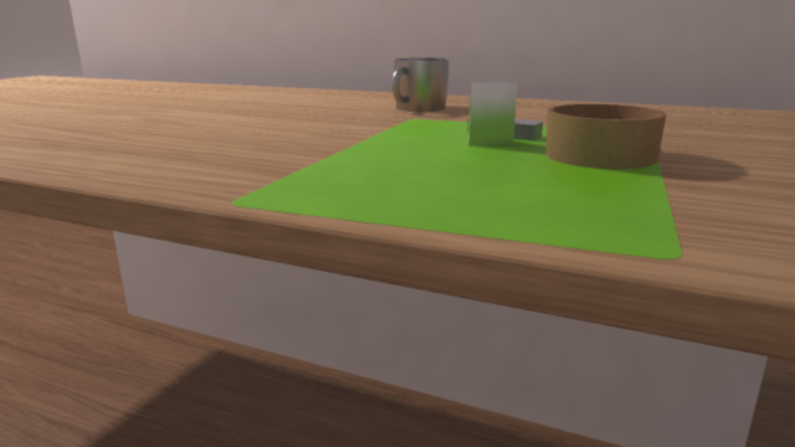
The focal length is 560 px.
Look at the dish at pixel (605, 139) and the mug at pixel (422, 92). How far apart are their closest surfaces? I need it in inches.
10.6
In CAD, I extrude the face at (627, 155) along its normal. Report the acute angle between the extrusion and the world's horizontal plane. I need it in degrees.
3
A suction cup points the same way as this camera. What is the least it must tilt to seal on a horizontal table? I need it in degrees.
70
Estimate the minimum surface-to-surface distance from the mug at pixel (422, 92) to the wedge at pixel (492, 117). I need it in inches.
7.9
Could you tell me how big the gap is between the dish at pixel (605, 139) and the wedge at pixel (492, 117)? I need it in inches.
1.4
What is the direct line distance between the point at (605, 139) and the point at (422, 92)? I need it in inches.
14.3
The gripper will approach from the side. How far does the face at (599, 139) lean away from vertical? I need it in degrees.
2
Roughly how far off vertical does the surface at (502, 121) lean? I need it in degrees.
0
